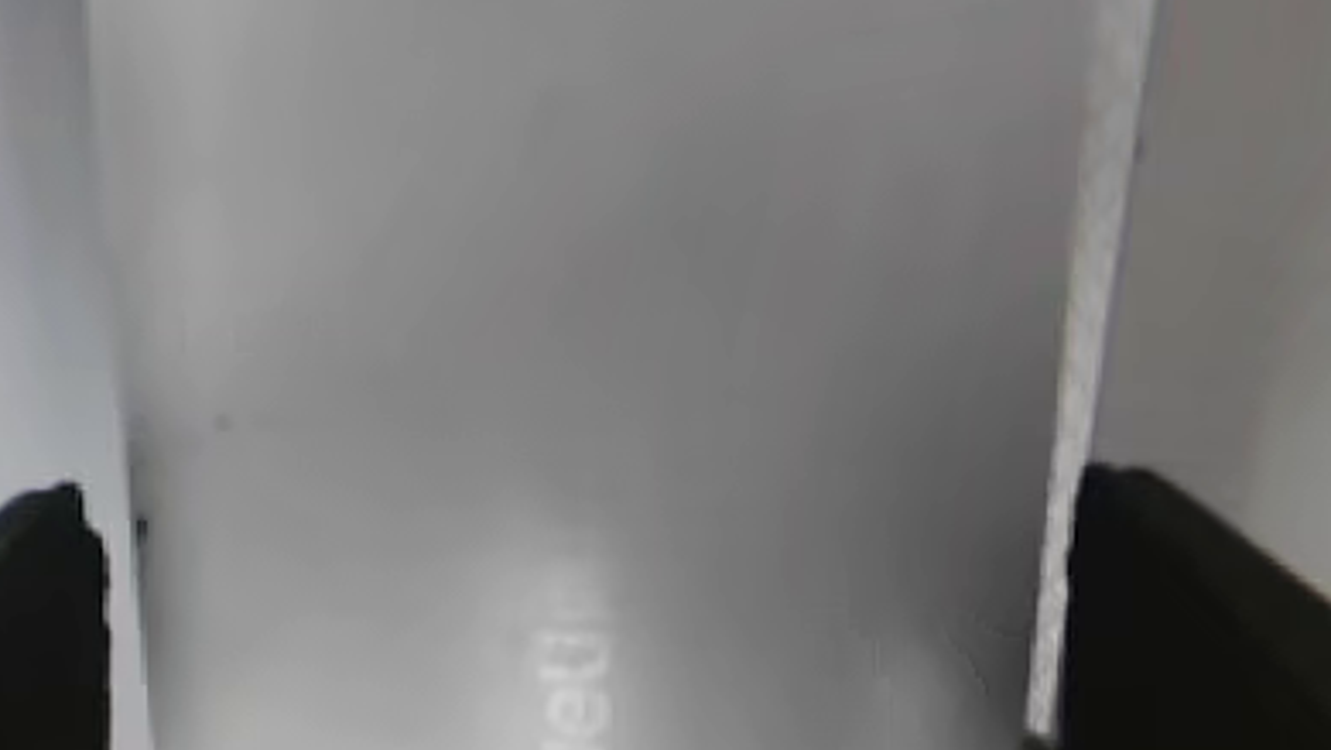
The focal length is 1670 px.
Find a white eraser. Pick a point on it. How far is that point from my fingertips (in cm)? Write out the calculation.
Where the fingertips would meet: pixel (577, 591), depth ≈ 12.1 cm
White eraser: pixel (590, 166), depth ≈ 10.7 cm
Ahead = object depth − fingertip depth = 10.7 − 12.1 = -1.4 cm
Right of the fingertips ≈ 0.1 cm
Down from the fingertips ≈ -3.0 cm
Straight-line distance = √(ahead² + right² + down²) = √((-1.4)² + 0.1² + (-3.0)²) = 3.3 cm
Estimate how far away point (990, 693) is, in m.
0.118
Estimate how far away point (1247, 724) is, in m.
0.089
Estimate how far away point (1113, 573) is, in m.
0.106
